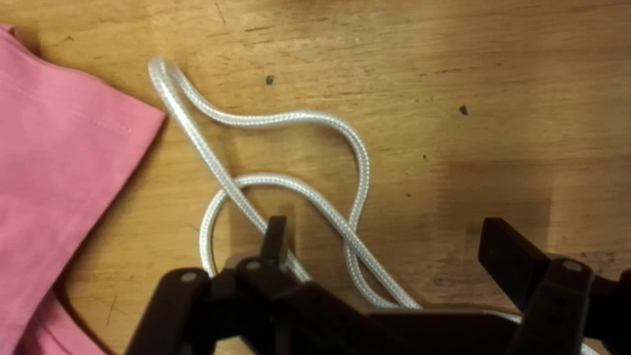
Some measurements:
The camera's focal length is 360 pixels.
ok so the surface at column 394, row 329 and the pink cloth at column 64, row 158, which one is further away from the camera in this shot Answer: The pink cloth at column 64, row 158
